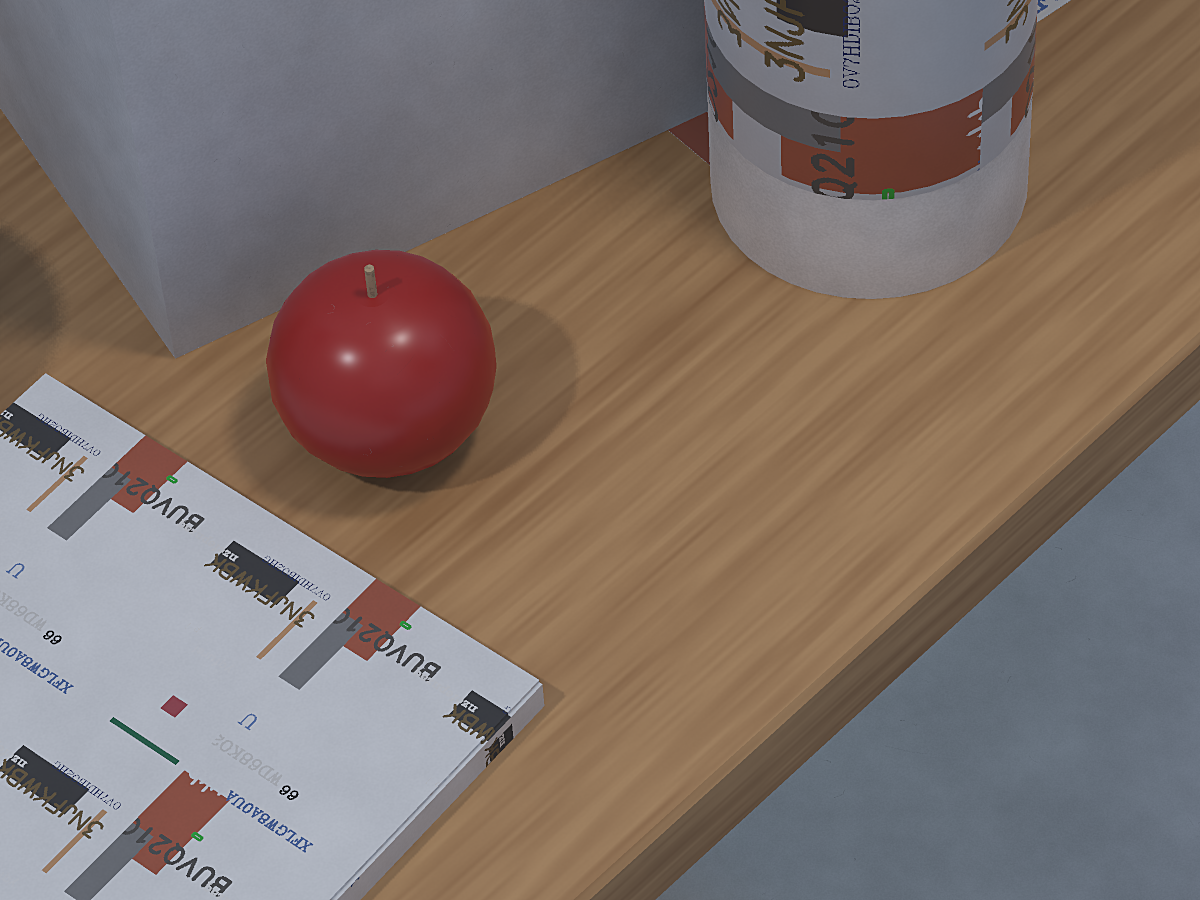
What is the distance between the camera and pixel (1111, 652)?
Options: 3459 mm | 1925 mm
1925 mm
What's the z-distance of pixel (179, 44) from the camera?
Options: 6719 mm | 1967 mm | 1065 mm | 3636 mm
1065 mm
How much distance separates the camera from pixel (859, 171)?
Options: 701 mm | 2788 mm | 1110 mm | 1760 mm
1110 mm
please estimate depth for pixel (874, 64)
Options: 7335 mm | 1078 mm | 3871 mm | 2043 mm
1078 mm
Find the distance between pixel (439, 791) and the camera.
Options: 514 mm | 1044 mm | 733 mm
1044 mm
